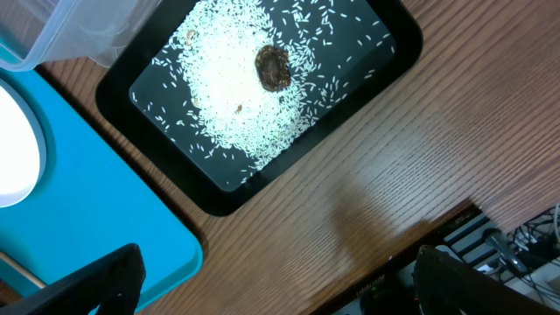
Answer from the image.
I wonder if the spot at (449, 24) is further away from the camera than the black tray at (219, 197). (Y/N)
N.
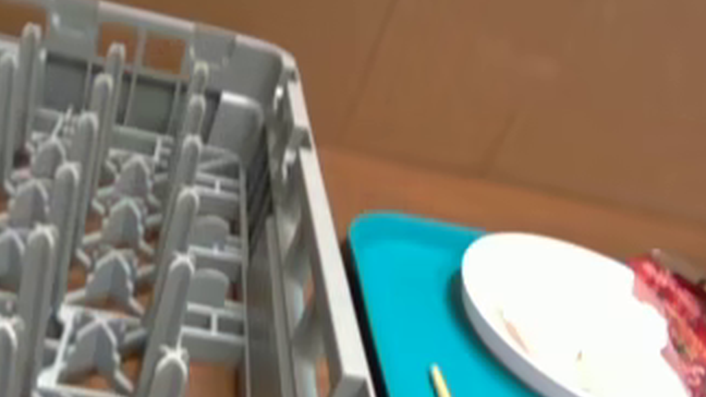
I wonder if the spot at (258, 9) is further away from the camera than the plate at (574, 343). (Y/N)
Y.
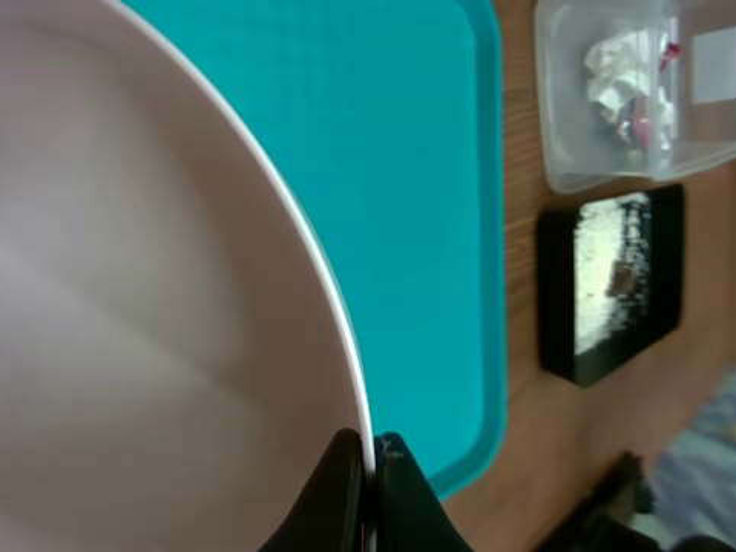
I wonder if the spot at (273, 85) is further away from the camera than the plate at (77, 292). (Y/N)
Y.
